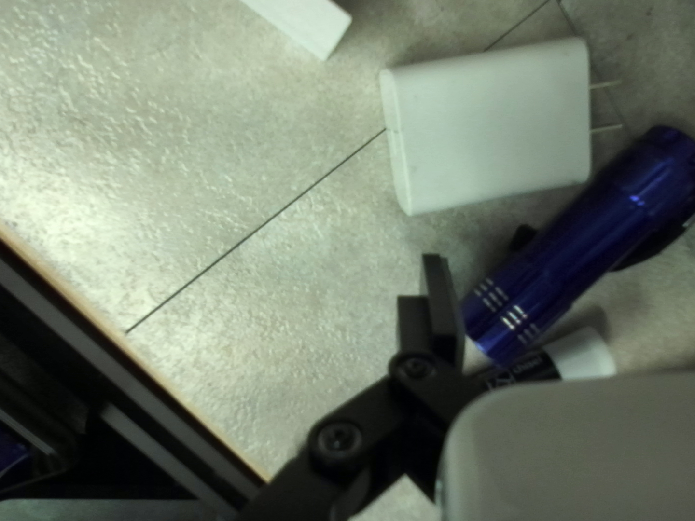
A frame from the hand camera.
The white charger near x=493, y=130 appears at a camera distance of 135mm.
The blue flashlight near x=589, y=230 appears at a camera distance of 147mm.
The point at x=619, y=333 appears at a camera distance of 185mm.
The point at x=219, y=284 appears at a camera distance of 168mm.
